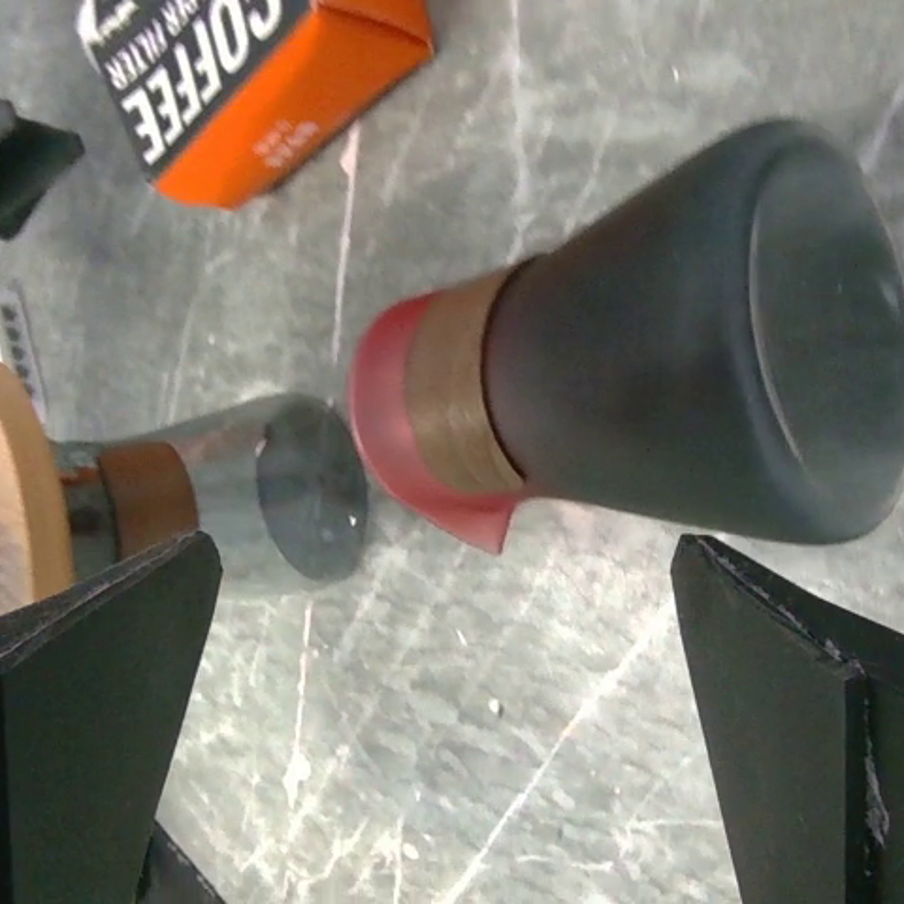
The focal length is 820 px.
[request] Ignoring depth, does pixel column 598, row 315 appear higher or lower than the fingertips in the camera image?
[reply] higher
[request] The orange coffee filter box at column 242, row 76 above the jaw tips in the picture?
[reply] yes
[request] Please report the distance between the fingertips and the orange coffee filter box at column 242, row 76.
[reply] 22.4 centimeters
